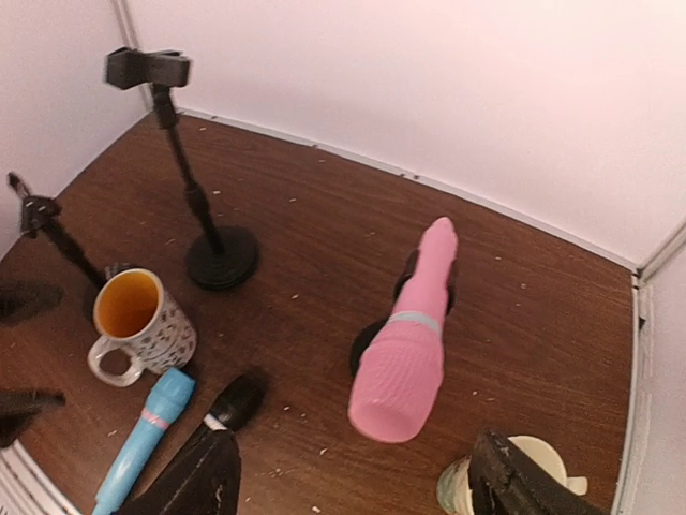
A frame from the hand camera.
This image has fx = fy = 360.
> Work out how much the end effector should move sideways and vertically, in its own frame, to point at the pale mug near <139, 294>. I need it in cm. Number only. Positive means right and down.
(-25.1, 11.0)
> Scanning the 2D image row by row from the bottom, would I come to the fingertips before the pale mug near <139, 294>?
Yes.
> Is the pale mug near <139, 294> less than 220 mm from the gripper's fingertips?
No.
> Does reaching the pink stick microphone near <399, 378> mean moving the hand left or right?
right
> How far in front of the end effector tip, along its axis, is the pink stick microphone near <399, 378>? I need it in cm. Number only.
6.4
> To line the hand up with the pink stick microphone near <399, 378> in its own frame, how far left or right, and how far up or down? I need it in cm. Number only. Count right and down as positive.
(2.2, 3.1)
